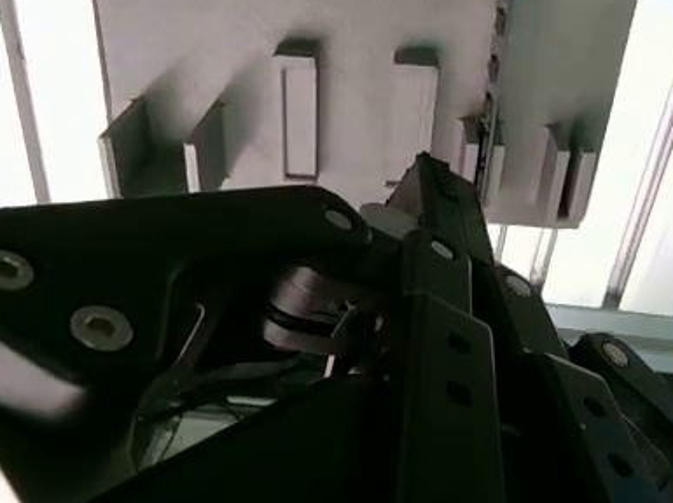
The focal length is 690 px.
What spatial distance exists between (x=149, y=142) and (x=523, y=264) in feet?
0.590

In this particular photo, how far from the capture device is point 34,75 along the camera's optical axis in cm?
30.2

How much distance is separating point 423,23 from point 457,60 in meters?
0.020

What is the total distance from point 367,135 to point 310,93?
3.2cm

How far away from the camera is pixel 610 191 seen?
300 mm

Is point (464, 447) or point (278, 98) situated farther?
point (278, 98)

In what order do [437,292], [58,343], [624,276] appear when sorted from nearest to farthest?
[58,343], [437,292], [624,276]

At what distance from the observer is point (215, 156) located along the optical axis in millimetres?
293

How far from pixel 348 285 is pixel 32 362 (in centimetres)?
5.1

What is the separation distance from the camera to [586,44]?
262 millimetres

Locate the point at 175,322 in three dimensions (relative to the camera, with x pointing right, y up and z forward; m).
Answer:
(-0.020, -0.009, 0.087)

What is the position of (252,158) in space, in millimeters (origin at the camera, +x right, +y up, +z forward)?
(-36, 41, 306)

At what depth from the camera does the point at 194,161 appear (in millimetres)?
267

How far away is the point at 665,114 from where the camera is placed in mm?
278

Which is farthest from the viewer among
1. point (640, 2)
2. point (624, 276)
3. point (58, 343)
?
point (624, 276)

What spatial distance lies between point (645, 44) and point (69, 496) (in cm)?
26.6

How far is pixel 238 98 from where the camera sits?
291mm

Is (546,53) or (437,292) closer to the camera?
(437,292)

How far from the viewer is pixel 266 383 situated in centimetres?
10.8

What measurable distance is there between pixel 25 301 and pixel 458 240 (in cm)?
8.0

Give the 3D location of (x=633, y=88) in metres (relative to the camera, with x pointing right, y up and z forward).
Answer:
(0.121, 0.067, 0.274)

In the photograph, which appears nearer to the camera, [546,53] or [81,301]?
[81,301]

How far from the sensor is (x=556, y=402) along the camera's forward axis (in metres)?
0.090
